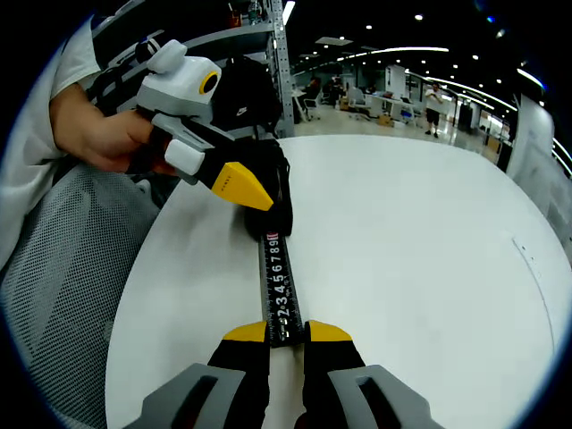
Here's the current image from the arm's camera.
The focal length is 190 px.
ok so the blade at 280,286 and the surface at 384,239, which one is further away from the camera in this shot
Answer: the surface at 384,239
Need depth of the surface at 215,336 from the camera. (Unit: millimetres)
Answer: 127 mm
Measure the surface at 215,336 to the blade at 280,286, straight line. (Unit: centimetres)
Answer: 6.9 cm
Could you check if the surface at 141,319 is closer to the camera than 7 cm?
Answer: no
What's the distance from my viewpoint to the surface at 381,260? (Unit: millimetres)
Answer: 170 mm
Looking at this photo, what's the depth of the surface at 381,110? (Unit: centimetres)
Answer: 335.7 cm
